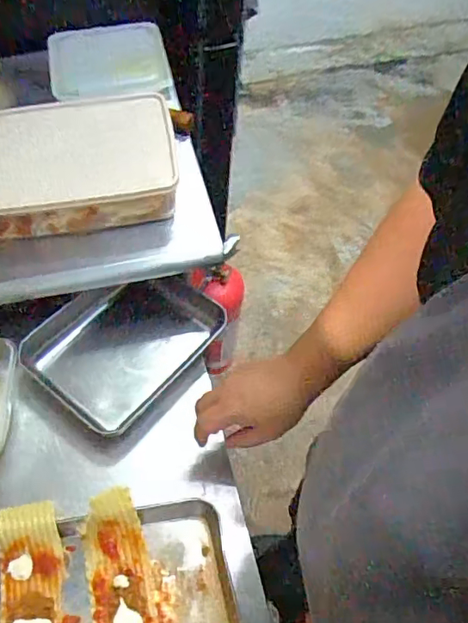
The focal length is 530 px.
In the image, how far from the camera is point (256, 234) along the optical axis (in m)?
1.845

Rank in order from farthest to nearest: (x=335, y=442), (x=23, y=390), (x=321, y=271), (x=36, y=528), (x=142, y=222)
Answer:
(x=321, y=271) > (x=142, y=222) > (x=23, y=390) > (x=36, y=528) > (x=335, y=442)

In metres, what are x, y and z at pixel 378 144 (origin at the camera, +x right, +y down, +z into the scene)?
(0.507, -0.588, 2.099)

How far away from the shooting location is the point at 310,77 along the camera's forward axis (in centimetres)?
217.7

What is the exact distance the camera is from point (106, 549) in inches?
22.41

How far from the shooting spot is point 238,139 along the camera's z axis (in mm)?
2001

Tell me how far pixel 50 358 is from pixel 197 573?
343 mm

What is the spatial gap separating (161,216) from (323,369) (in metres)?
0.313

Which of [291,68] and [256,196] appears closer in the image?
[256,196]

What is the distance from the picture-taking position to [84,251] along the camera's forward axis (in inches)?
27.13

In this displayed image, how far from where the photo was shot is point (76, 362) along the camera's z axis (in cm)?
70.6

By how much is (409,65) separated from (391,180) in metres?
0.512

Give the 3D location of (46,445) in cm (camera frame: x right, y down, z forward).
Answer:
(-24.9, 17.8, 65.5)

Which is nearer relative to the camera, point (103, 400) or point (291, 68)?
point (103, 400)

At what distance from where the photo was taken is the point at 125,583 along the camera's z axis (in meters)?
0.541

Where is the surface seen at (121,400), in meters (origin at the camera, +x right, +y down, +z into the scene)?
(-0.157, 0.124, 0.710)

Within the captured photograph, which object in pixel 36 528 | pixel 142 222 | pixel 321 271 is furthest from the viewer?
pixel 321 271

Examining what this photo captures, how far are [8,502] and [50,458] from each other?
0.082 metres

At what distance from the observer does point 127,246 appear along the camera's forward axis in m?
0.718

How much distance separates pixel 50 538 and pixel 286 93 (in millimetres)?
1959

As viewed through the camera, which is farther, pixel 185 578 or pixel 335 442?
pixel 185 578

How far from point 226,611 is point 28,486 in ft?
0.986

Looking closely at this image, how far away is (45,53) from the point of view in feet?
2.811
